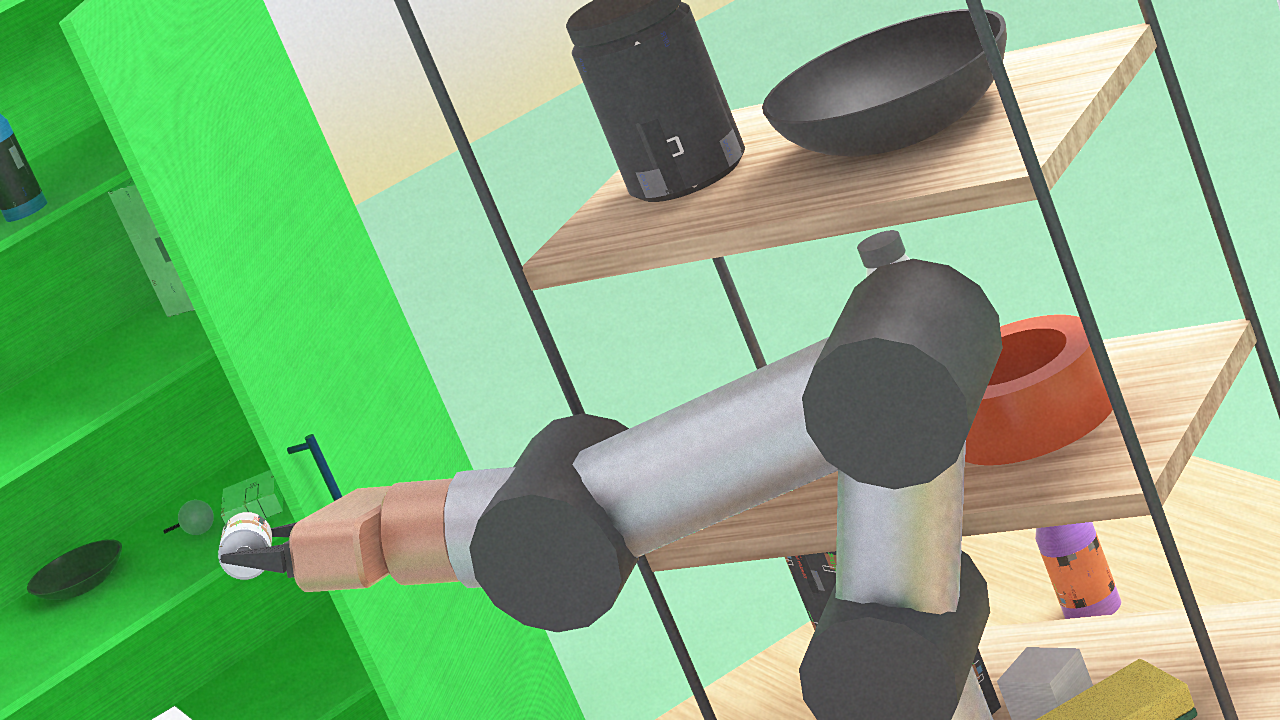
- From the camera, how far is the bottle seen at 1078,570, in m?
- 2.18 meters
- Tell me the distance from the viewpoint to pixel 1048,719. (in m)
- 2.01 meters
- dist the bowl seen at 884,79 to the block seen at 1043,681, in m?
- 0.42 meters
- Camera distance of the block seen at 1043,681, in m?
- 2.03 meters
- Range to the bowl seen at 884,79, in m?
- 1.97 meters
